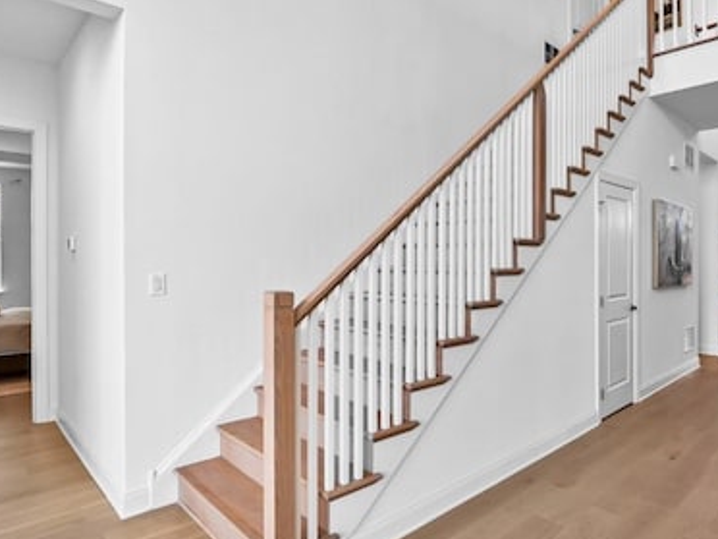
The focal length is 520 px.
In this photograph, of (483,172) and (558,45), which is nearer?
(483,172)

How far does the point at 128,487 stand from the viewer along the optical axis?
2819 mm

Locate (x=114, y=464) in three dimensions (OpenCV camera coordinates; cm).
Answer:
(-128, 104, 294)

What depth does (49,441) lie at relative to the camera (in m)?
4.00

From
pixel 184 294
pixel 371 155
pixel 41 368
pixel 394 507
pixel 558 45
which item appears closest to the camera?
pixel 394 507

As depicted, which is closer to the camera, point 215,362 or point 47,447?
point 215,362

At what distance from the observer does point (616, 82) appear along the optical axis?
14.3 feet

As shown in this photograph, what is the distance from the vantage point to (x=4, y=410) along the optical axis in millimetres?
4819

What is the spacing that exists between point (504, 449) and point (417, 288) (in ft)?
4.23

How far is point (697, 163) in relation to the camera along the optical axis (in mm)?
5823

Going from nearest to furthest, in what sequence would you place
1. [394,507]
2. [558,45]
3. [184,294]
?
1. [394,507]
2. [184,294]
3. [558,45]

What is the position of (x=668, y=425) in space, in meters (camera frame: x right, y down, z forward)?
(2.46, 1.23, 3.93)

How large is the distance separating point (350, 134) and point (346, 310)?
1839 mm

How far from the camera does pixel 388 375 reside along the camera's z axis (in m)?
2.49

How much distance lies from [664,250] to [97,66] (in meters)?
5.07

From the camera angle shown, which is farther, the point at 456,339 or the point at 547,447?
the point at 547,447

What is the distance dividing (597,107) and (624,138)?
0.55 meters

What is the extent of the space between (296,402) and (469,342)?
1.13m

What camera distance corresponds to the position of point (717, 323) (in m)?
6.71

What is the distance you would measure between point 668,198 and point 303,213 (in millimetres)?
4059

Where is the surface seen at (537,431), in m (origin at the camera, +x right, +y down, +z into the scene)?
(1.20, 1.07, 3.38)

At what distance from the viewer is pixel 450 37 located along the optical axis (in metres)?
4.41

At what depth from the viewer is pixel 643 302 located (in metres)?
4.68
